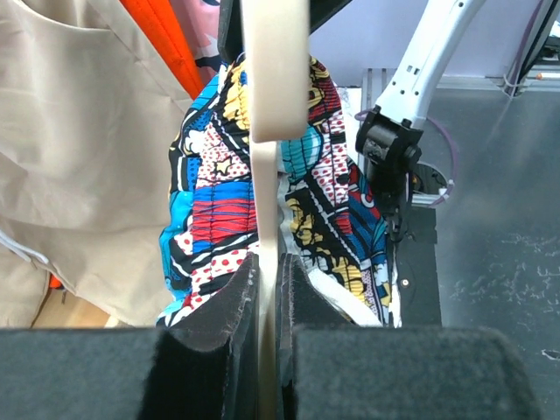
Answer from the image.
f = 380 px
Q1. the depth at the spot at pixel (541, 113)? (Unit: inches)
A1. Approx. 27.5in.

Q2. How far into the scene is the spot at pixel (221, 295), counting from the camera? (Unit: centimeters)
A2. Approx. 9.9cm.

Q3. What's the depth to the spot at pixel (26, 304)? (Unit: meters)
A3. Approx. 0.538m.

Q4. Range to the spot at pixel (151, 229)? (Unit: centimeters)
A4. Approx. 54.7cm.

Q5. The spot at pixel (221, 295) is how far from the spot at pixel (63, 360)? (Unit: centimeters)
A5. Approx. 6.8cm.

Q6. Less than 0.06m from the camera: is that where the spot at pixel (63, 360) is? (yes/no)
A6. Yes.

